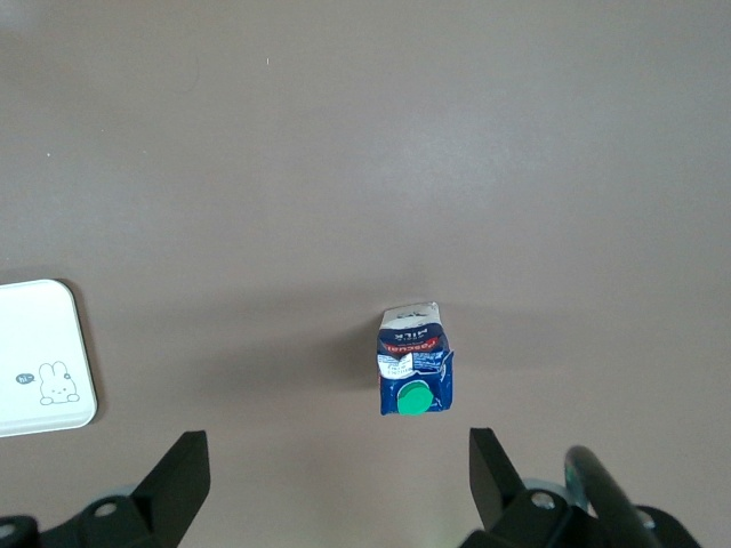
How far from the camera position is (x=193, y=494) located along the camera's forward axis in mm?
136

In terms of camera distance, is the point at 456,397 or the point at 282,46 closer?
the point at 282,46

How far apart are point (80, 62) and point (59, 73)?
0.032 meters

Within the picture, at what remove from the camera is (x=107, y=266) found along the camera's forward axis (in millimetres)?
612

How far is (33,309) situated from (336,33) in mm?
562

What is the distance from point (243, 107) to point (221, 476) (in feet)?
1.731

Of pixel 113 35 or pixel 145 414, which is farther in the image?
pixel 145 414

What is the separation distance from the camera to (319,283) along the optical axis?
60.2 centimetres

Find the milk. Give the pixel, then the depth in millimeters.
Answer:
(415, 372), 409 millimeters

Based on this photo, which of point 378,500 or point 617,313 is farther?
point 378,500

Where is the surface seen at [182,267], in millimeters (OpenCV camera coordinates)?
(-257, -11, 608)

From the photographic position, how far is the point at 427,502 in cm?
64.5

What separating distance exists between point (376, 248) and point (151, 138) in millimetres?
333

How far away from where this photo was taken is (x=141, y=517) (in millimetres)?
104

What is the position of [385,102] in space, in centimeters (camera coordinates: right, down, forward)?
(2.2, -22.2, 56.2)

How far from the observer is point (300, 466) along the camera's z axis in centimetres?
64.5

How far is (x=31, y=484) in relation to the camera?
67.1 centimetres

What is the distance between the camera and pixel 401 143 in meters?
0.569
